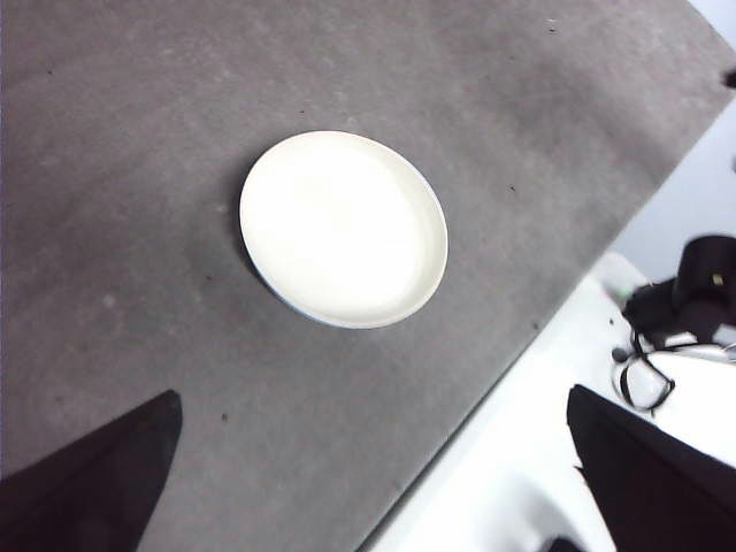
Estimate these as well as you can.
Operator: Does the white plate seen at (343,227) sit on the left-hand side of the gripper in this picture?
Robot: Yes.
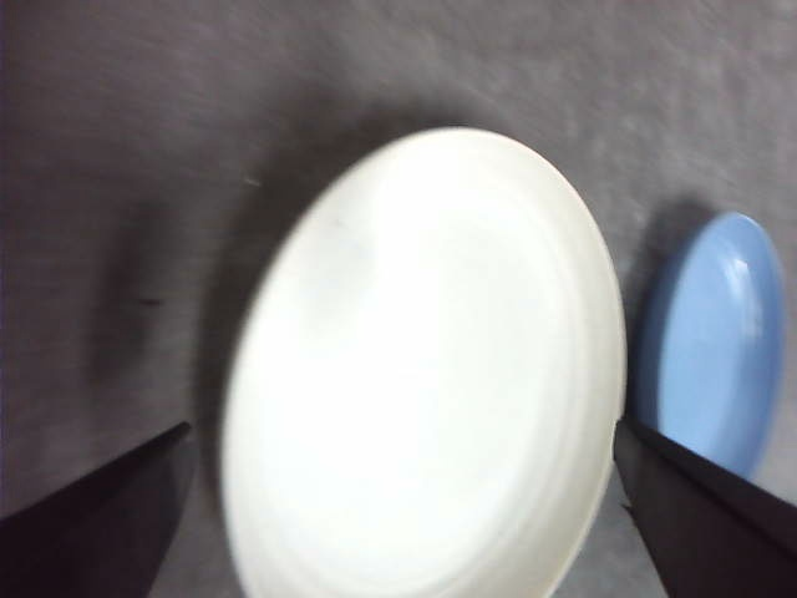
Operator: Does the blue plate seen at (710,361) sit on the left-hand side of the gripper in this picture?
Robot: No.
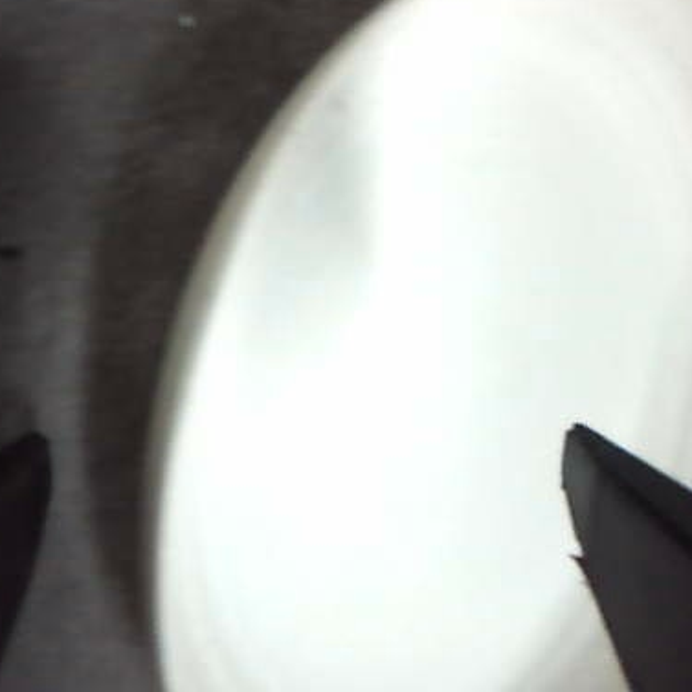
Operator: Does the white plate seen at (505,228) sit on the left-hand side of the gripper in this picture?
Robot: No.
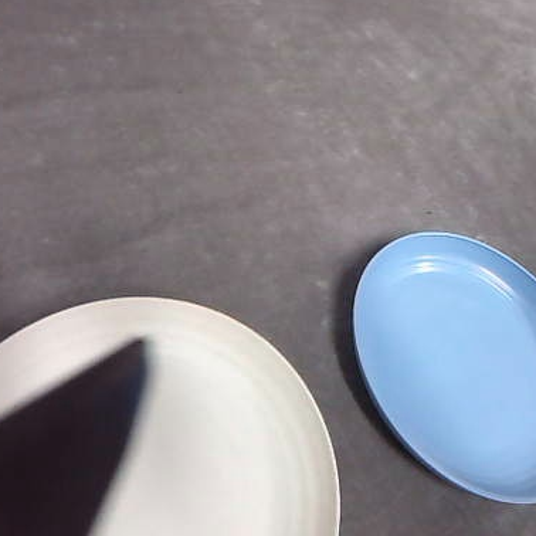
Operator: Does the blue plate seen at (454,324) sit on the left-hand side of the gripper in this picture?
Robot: No.
